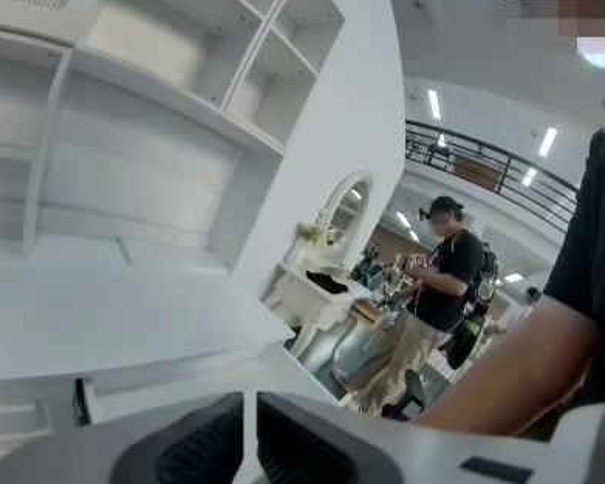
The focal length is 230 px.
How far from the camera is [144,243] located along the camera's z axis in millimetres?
734

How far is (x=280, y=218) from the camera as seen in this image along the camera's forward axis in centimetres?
136.3

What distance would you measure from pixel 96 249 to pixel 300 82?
92.4cm

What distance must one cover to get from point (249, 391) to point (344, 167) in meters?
1.487

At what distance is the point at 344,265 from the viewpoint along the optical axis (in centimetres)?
228.3

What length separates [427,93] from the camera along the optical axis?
493.1 centimetres

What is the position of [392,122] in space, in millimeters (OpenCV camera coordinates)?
(765, -992, 1910)

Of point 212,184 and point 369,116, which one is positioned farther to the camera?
point 369,116

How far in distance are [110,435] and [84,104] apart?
850 mm

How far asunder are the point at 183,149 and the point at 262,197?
1.125ft

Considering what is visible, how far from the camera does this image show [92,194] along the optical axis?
0.572 metres

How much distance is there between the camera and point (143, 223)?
0.740m

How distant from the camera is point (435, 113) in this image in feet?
16.684

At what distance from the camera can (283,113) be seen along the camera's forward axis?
2.808 ft

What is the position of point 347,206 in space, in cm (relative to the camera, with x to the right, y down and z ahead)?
(40.1, -31.9, 214.6)

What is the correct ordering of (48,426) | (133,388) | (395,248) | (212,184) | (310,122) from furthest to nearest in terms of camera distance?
1. (395,248)
2. (310,122)
3. (212,184)
4. (133,388)
5. (48,426)

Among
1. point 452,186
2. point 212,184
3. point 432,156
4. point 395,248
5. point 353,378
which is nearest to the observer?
point 212,184

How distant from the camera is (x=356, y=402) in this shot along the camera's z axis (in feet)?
5.669

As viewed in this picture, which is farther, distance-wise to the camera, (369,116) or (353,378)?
(353,378)

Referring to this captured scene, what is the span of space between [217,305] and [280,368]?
284mm

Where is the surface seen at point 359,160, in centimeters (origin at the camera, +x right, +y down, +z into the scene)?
(42.7, -60.2, 174.3)

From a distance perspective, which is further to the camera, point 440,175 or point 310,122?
point 440,175

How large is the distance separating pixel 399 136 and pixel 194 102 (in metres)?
2.063
